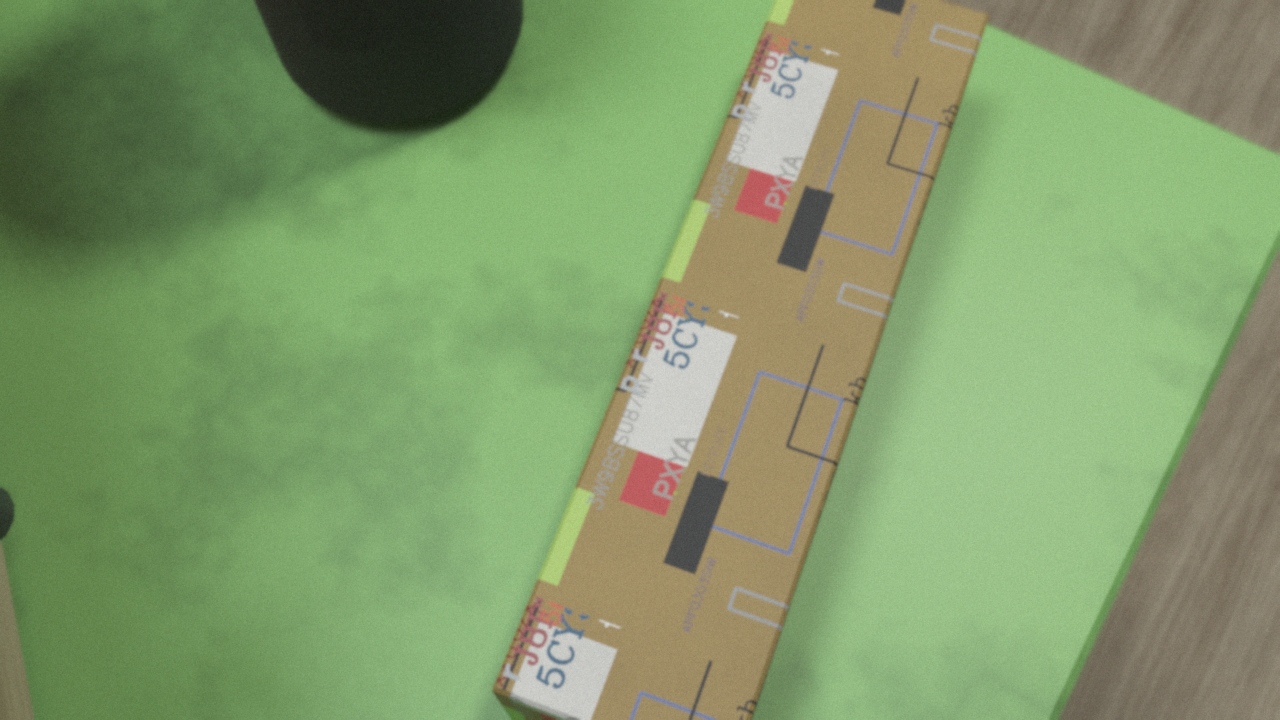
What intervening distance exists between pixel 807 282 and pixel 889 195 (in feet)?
0.087

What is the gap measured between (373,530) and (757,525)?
0.293ft

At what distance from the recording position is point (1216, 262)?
33.1cm

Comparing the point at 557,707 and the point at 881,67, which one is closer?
the point at 557,707

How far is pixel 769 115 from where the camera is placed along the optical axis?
306mm

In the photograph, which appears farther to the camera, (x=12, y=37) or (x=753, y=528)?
(x=12, y=37)

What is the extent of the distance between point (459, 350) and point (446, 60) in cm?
6.6

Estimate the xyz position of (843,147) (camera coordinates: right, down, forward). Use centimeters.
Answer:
(4.3, -4.5, 30.2)

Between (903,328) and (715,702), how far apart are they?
0.107 metres

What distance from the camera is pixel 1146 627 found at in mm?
1053

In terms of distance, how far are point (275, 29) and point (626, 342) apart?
0.106 meters

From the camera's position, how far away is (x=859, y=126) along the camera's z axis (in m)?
0.304

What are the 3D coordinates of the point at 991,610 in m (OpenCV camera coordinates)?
(0.073, 0.052, 0.301)

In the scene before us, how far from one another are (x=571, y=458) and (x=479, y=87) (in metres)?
0.095

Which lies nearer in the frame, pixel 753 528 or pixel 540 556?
pixel 753 528

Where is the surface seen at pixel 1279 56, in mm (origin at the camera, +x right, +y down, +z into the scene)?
(551, -261, 1241)

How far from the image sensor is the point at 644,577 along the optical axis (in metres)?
0.267

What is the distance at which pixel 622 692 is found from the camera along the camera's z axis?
25.9 centimetres

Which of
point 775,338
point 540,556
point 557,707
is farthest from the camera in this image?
point 540,556

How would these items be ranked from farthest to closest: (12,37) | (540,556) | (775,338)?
(12,37) → (540,556) → (775,338)

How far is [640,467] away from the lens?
0.276m

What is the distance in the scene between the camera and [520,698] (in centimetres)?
26.0

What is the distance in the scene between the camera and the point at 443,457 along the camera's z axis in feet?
1.040
